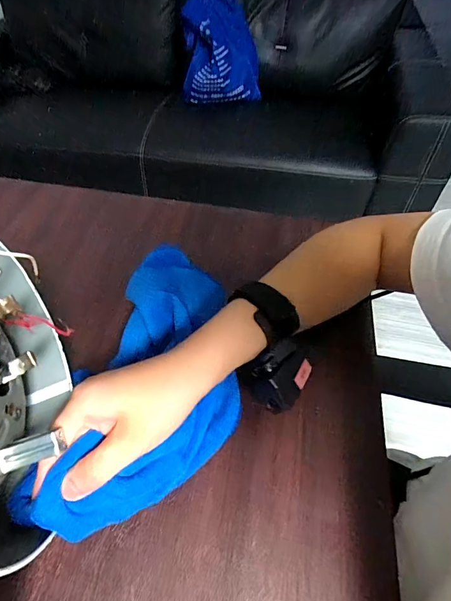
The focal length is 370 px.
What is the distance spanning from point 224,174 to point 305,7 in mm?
862

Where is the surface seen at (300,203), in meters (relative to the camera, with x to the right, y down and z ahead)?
(0.275, -0.367, 1.379)

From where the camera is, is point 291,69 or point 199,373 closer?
point 199,373

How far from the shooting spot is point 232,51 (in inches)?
46.83

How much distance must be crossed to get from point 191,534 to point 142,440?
0.10 meters

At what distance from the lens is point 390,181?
4.062 ft

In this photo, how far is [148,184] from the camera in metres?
1.46

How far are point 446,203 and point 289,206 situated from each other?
1075 mm

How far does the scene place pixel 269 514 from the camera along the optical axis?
0.29 m

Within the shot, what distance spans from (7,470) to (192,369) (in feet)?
0.42

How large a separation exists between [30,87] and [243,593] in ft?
5.46

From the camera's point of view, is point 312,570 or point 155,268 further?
point 155,268

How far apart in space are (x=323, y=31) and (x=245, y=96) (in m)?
0.54

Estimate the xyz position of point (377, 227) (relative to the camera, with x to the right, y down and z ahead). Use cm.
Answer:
(13.6, -6.7, 34.2)

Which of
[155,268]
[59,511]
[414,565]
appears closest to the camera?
[59,511]

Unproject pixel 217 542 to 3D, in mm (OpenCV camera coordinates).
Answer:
(-8, 177, 280)

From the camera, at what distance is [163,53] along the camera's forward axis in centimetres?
122.5

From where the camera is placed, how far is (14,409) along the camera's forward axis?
0.25 metres

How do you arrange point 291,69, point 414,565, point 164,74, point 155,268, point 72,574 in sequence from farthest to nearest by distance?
point 291,69 → point 164,74 → point 155,268 → point 414,565 → point 72,574

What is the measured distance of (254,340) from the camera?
28.0cm

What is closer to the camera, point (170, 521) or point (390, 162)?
point (170, 521)

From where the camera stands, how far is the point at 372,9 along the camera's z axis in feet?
4.65

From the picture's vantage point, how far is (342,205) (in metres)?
1.34
